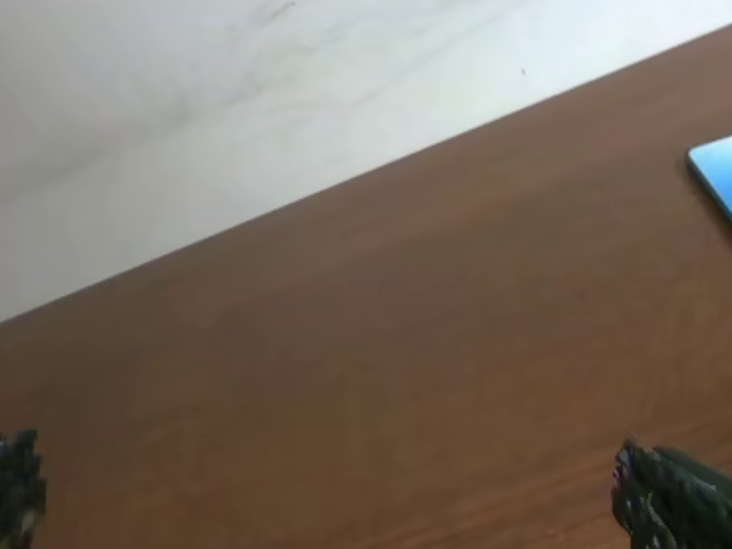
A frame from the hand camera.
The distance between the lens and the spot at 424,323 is 0.405 m.
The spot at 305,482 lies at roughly 0.338 m from the camera.
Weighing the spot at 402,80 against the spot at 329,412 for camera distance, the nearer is the spot at 329,412.
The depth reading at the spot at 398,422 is 0.346 m.
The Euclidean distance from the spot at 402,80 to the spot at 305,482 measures 0.383 m.
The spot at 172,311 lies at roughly 0.553 m from the camera.
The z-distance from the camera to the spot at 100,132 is 0.591 m.
